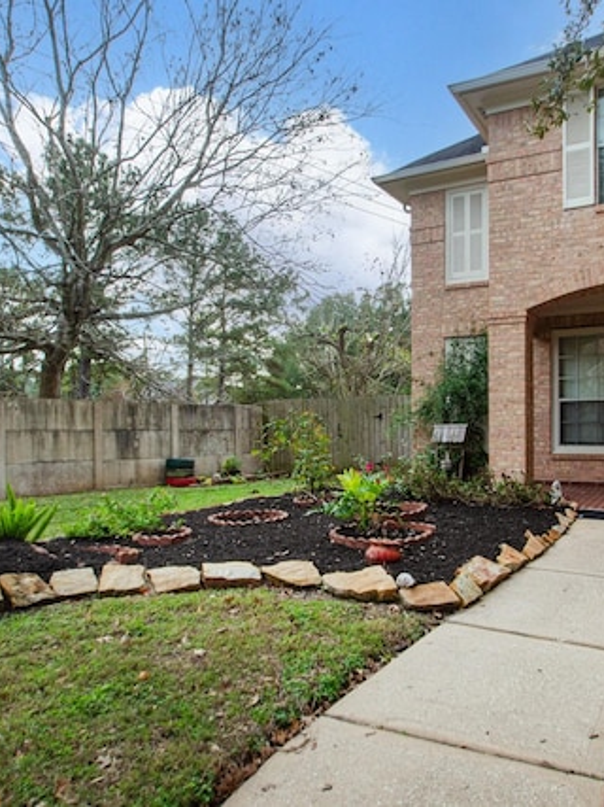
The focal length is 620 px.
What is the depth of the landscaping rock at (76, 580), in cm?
422.3
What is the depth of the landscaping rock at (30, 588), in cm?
400.8
